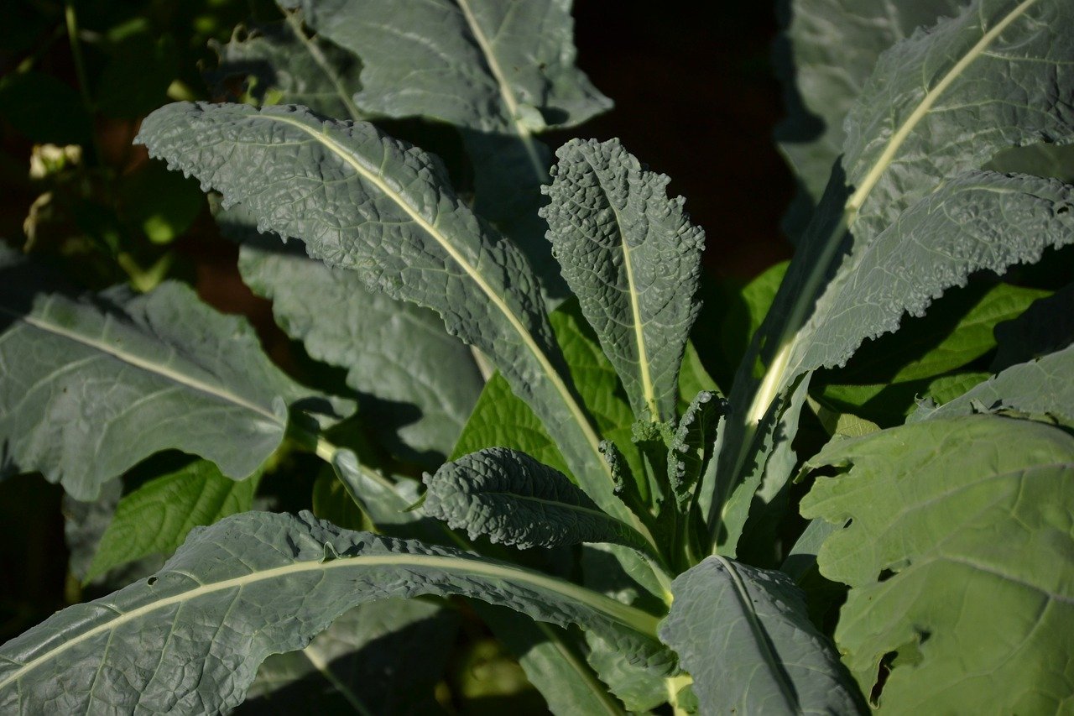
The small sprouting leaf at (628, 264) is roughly 5.4 cm across.
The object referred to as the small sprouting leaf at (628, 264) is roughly 11.2 cm long.
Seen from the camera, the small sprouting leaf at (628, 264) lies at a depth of 55.9 cm.
